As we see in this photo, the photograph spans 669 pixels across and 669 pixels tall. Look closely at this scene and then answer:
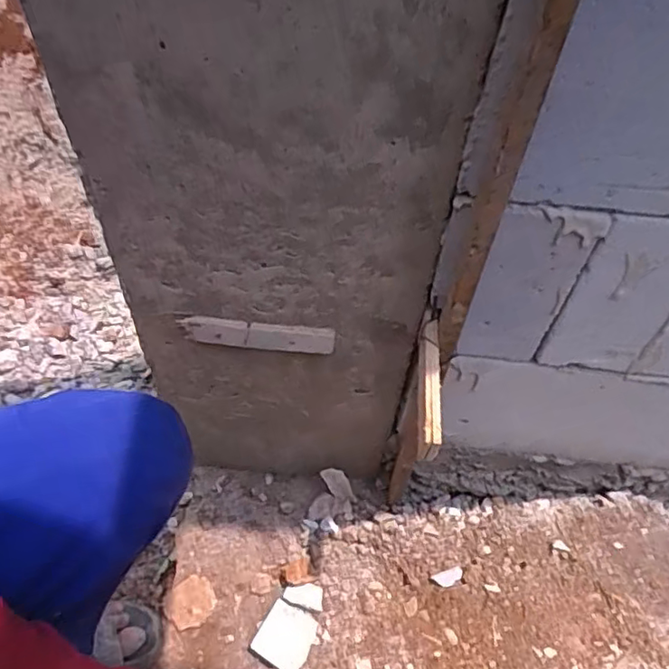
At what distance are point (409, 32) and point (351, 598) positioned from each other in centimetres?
69.4

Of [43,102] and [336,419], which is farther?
[43,102]

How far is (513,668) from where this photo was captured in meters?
0.690

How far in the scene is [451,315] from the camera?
1.725ft

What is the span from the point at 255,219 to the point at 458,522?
551 mm

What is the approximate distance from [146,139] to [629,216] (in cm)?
38.2

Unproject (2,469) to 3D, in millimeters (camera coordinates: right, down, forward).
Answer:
(-224, 91, 384)

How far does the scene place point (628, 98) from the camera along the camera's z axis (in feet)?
1.303

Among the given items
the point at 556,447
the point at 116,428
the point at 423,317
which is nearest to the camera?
the point at 116,428

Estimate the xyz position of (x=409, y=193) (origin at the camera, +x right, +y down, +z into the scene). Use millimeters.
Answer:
(59, -112, 473)

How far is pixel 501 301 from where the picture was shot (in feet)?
1.833

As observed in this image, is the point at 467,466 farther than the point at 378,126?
Yes

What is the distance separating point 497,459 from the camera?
0.802 metres

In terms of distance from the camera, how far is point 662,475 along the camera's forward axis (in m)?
0.790

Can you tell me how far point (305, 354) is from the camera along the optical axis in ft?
2.136

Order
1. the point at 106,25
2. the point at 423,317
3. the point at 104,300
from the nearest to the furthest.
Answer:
the point at 106,25
the point at 423,317
the point at 104,300

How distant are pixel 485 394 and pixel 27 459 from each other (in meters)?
0.484

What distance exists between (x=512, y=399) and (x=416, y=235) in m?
0.276

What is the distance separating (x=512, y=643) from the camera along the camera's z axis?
0.713 m

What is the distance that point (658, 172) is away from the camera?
0.441 metres

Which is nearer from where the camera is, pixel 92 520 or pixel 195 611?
pixel 92 520

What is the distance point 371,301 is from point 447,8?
27.1 centimetres

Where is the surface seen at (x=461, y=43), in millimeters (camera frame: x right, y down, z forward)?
(80, -183, 381)
